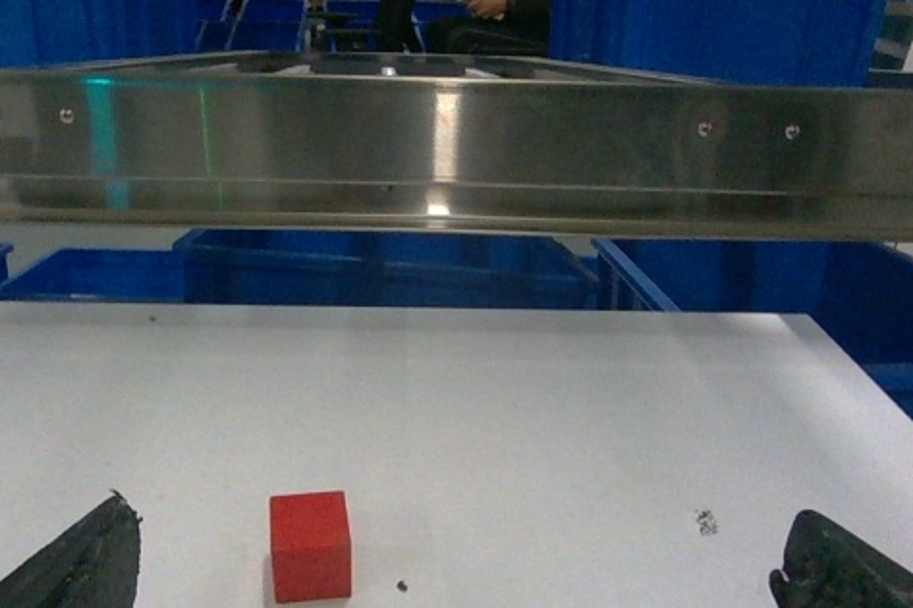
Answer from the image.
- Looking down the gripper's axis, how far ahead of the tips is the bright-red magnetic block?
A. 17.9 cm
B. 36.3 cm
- A
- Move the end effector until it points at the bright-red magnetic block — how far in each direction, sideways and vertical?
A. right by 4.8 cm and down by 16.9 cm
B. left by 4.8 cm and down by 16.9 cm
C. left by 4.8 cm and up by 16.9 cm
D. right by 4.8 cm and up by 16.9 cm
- B
